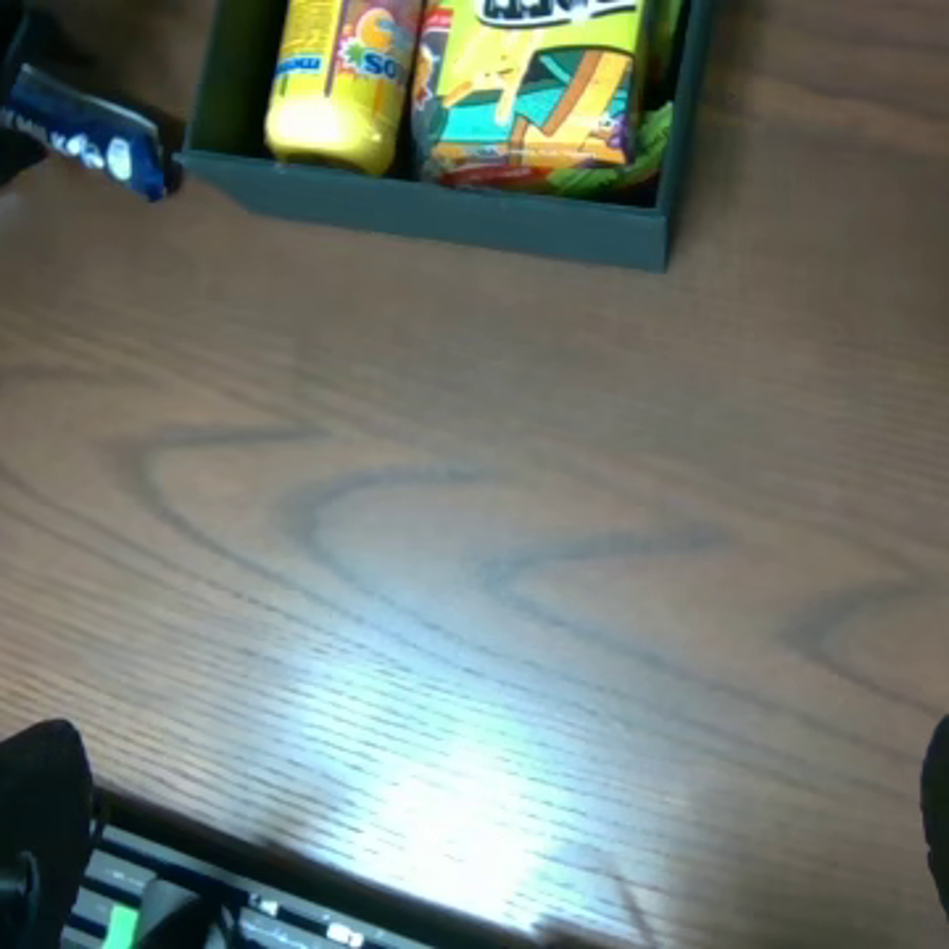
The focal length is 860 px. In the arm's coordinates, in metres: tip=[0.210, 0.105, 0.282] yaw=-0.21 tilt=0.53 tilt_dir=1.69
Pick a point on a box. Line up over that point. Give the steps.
Box: pixel (568, 228)
Going straight down, the gripper lands at: (616, 593)
Gap right in the image ≈ -0.017 m
Gap up in the image ≈ 0.151 m
Image right, in the arm's axes = (cos(yaw), sin(yaw)) = (cos(-0.21), sin(-0.21)) = (0.978, -0.208)
Image up, in the arm's axes = (-sin(yaw), cos(yaw)) = (0.208, 0.978)
Move = gap right × image right + gap up × image up = -0.017 × (0.978, -0.208) + 0.151 × (0.208, 0.978) = (0.015, 0.151) m
New position = tip + move = (0.210, 0.105) + (0.015, 0.151) = (0.225, 0.256) m
Distance to move = √(0.015² + 0.151²) = 0.152 m
Lined up before moving (within 0.02 m)? 0.152 ≥ 0.02, so no
